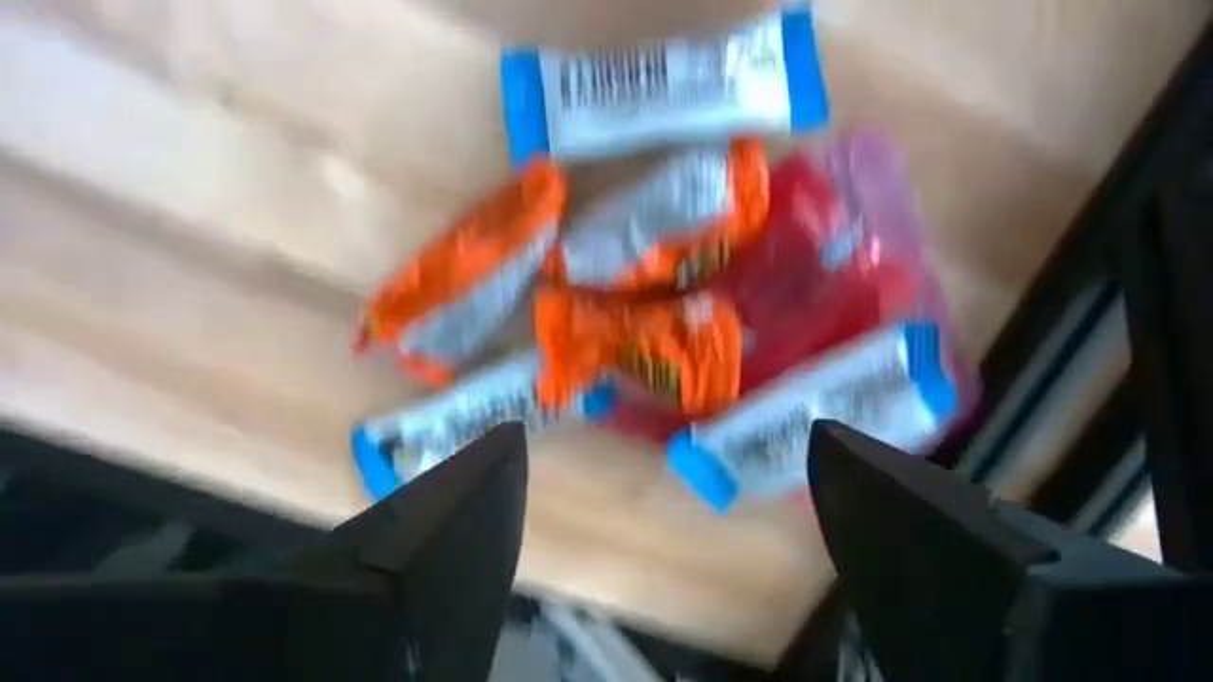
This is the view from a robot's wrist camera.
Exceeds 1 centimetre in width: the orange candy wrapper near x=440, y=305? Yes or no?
Yes.
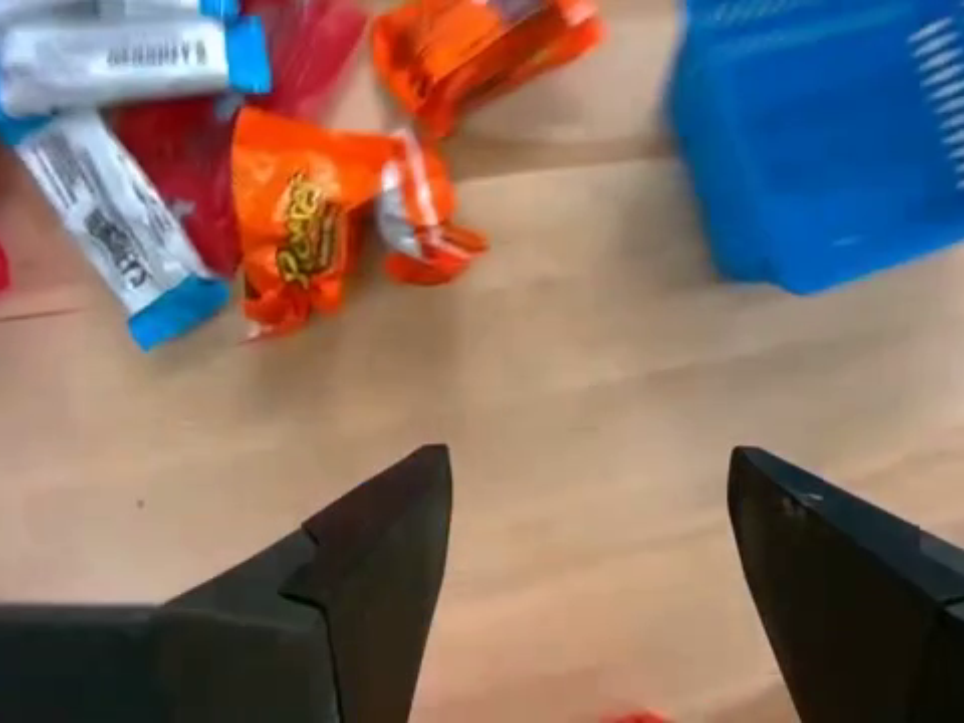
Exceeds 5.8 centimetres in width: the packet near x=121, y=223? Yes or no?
No.
